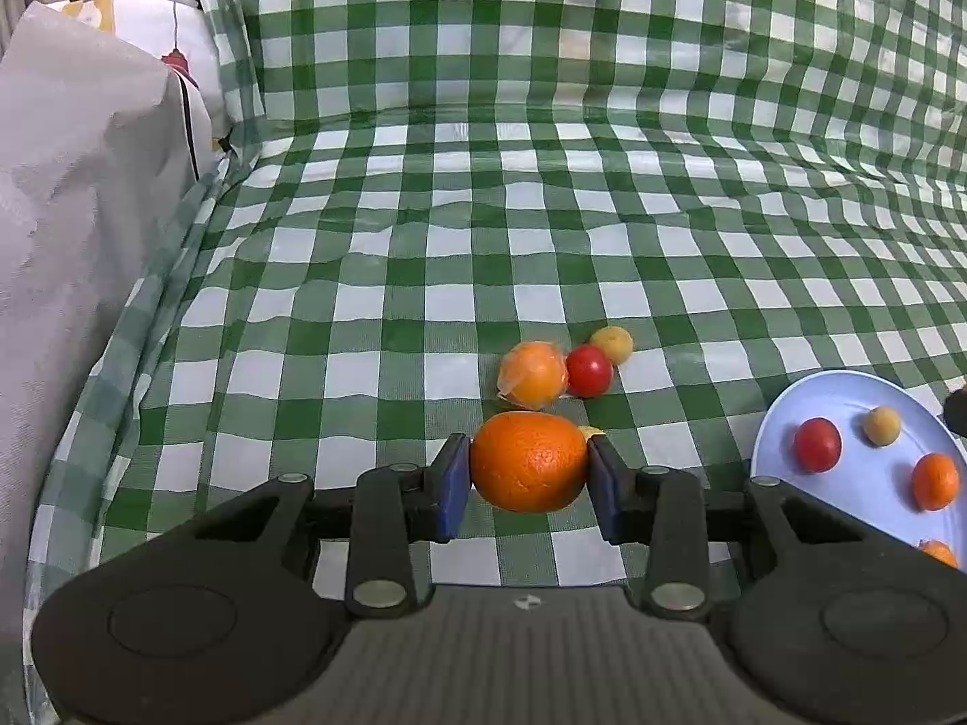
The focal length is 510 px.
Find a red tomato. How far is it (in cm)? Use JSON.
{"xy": [816, 442], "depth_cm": 26.1}
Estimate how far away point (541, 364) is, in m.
0.277
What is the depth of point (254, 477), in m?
0.233
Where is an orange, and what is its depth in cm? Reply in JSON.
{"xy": [528, 460], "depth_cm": 13.2}
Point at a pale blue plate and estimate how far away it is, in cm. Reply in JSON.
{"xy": [865, 485], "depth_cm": 26.5}
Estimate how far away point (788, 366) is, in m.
0.329
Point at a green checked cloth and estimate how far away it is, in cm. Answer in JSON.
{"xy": [748, 119], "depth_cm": 54.0}
